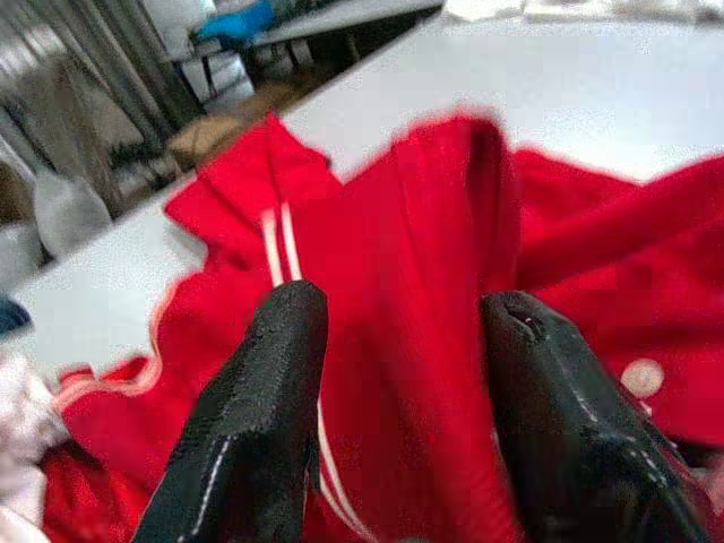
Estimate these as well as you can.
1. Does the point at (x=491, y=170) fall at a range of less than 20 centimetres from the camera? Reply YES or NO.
YES
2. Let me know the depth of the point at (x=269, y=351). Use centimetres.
6.9 centimetres
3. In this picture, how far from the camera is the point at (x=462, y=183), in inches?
3.8 inches
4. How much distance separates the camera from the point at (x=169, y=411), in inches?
8.8 inches
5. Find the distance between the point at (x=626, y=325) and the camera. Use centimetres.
16.3 centimetres
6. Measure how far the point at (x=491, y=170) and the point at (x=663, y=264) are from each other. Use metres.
0.106 metres
